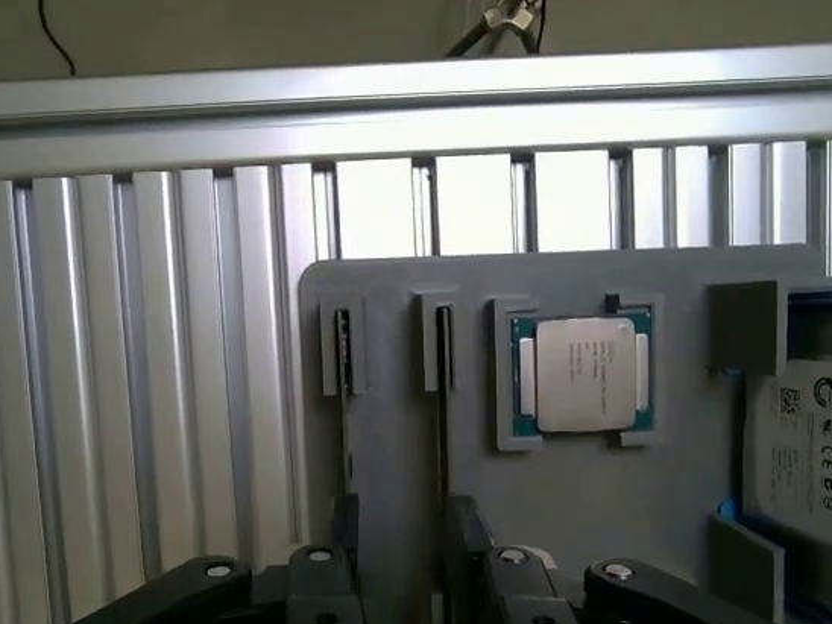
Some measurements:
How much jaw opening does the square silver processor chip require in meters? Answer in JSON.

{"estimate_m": 0.037}

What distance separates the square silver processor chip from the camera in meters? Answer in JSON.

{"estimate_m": 0.223}

